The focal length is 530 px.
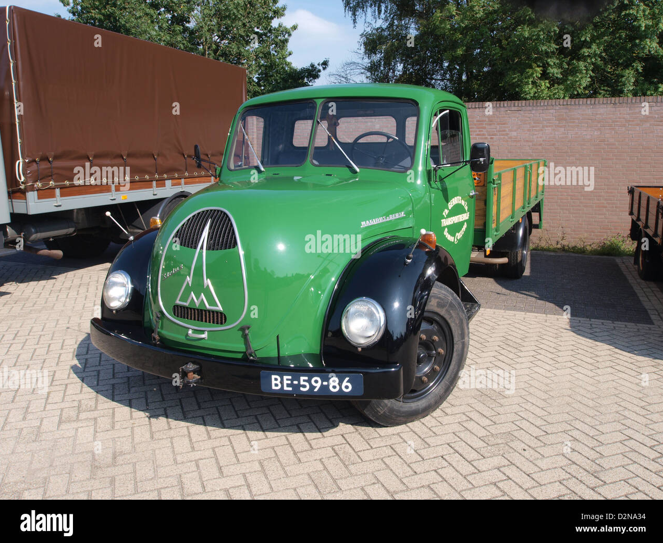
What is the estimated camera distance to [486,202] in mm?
5395

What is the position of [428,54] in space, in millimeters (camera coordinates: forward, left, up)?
(19142, -3528, 7877)

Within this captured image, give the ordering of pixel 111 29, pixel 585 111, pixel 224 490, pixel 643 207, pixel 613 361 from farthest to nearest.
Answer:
1. pixel 111 29
2. pixel 585 111
3. pixel 643 207
4. pixel 613 361
5. pixel 224 490

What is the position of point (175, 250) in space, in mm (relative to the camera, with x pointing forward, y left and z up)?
(3246, 958, 126)

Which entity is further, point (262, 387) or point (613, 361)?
point (613, 361)

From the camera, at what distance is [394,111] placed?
4149mm

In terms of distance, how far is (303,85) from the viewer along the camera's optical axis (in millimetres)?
20955

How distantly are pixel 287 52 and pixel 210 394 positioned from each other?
19048 millimetres

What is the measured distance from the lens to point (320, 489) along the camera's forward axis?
2.82 meters

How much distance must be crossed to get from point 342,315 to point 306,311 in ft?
0.72

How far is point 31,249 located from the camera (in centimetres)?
674

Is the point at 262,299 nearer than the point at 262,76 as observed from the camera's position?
Yes

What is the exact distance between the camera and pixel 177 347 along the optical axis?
3.26 meters

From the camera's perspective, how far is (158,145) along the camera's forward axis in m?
8.17

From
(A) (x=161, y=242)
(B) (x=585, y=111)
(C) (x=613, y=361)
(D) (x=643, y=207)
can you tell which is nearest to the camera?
(A) (x=161, y=242)

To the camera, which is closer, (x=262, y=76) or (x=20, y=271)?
(x=20, y=271)

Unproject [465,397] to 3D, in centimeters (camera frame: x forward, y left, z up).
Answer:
(392, -99, -93)

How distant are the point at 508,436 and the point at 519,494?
628 millimetres

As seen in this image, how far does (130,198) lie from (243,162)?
3.94 metres

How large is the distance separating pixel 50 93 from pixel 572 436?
6578 mm

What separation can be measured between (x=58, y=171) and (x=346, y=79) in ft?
57.0

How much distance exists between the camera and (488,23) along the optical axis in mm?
16436

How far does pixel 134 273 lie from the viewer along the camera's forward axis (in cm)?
365
